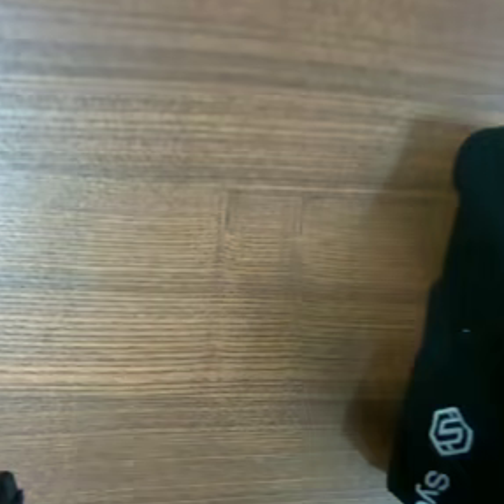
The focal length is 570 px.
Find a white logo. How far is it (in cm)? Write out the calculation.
Position in the image: (452, 432)
Edges: (452, 408), (452, 455)
Size in the image = 455 - 408 = 47 px
Real size ≈ 2.3 cm
Depth = focal length × real size / size in the image = 570 × 2.3 / 47 = 27.9 cm
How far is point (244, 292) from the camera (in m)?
0.277
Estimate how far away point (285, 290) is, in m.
0.282
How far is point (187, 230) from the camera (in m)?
0.265
